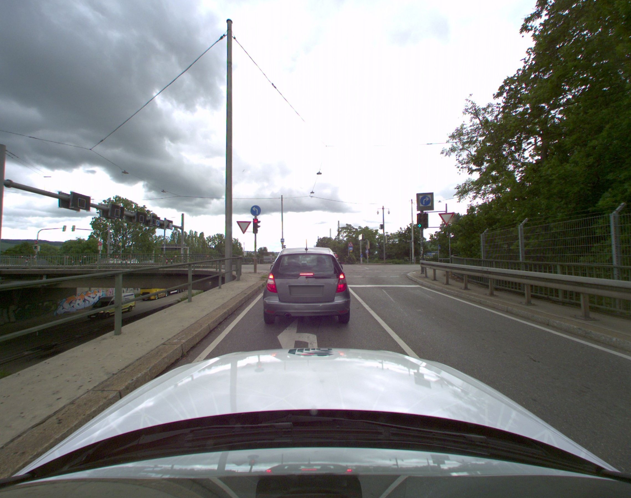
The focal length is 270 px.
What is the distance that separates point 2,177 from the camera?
53.2ft

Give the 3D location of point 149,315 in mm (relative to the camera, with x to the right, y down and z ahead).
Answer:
(-21140, 8393, 33639)

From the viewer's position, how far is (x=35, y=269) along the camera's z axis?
18639 mm

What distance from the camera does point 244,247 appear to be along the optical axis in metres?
40.9

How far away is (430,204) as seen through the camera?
50.6 feet

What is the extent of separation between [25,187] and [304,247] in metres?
22.9

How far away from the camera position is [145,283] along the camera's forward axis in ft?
58.7

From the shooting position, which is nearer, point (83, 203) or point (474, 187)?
point (474, 187)

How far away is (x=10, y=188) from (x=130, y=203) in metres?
70.5

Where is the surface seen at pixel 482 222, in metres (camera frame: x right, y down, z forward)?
(8.88, -1.38, 14.61)

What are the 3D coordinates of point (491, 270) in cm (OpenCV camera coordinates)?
(506, 63, 792)

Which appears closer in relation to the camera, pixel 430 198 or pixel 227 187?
pixel 227 187

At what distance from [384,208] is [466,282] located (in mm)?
20051

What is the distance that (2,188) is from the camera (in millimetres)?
16163

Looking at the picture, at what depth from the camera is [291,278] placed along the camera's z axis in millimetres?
5170

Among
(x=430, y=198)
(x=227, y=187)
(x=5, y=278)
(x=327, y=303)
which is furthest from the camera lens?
(x=5, y=278)

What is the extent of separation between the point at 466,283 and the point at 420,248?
42258 millimetres

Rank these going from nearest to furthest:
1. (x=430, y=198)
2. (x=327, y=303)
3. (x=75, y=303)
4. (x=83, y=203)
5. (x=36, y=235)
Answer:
1. (x=327, y=303)
2. (x=430, y=198)
3. (x=83, y=203)
4. (x=75, y=303)
5. (x=36, y=235)

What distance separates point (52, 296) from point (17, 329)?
7318 mm

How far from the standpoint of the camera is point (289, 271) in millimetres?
5258

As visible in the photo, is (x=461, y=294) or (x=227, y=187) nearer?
(x=461, y=294)

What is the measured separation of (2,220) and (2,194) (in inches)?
61.6

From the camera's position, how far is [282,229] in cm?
4644
